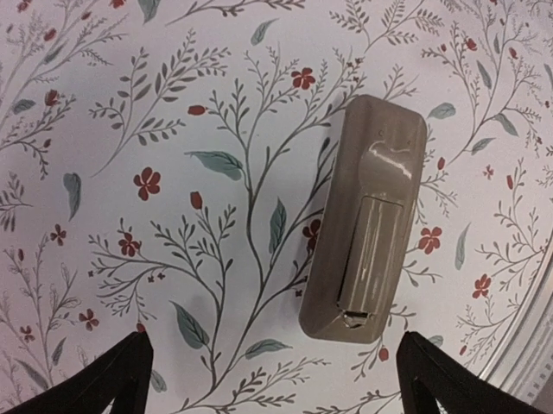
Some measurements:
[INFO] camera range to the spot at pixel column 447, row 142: 16.5 centimeters.
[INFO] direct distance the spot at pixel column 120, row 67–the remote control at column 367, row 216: 16.3 centimeters.
